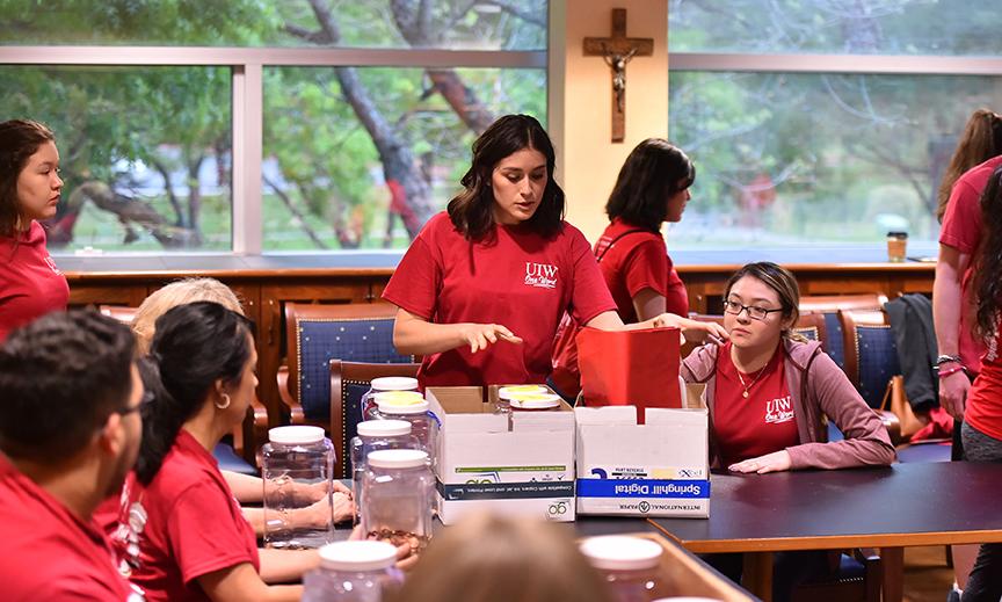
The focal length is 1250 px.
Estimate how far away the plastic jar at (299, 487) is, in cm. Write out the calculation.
Endpoints: (298, 425), (297, 548)
Real size ≈ 26.5 cm
Size in pixels = √((298 − 297)² + (548 − 425)²) = 123 px
Distance from the camera = focal length × real size / size in pixels = 1250 × 26.5 / 123 = 269.3 cm
